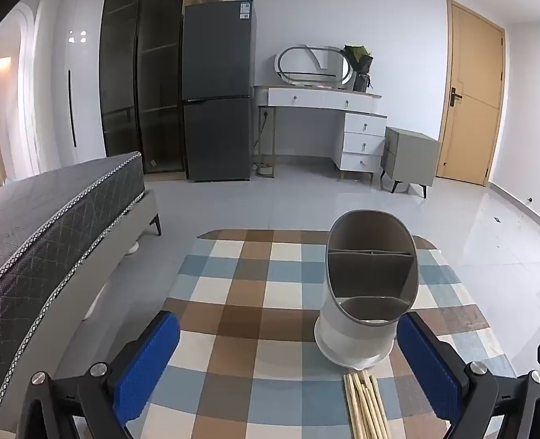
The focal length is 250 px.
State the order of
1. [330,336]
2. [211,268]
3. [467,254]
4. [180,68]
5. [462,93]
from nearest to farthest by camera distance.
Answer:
[330,336], [211,268], [467,254], [180,68], [462,93]

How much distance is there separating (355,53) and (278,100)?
83.1 cm

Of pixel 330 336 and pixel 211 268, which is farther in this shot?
pixel 211 268

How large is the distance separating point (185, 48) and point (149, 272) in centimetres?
147.2

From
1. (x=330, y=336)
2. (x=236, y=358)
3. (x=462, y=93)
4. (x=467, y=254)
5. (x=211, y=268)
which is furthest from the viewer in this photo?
(x=462, y=93)

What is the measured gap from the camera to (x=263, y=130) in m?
2.163

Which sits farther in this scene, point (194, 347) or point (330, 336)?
point (194, 347)

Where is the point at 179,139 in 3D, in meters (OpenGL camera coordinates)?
(-0.712, 0.633, -1.842)

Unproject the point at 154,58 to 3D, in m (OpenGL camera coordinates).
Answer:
(-0.897, 1.246, -1.511)

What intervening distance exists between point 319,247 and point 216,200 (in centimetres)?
118.5

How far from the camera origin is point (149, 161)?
1.927m

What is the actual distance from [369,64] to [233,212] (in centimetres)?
166.9

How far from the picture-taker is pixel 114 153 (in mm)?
1876

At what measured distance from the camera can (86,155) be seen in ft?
6.117

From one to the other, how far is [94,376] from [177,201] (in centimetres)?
165.3

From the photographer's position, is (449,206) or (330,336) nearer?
(330,336)

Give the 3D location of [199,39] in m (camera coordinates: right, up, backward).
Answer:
(-0.504, 1.247, -1.380)

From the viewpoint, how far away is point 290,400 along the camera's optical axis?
0.246 meters

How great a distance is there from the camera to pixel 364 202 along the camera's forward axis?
1614 millimetres

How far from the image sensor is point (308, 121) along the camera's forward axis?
2197mm

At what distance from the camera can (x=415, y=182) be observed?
169.6 centimetres

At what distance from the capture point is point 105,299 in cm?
81.9

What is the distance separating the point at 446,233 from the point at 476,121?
1.827 m
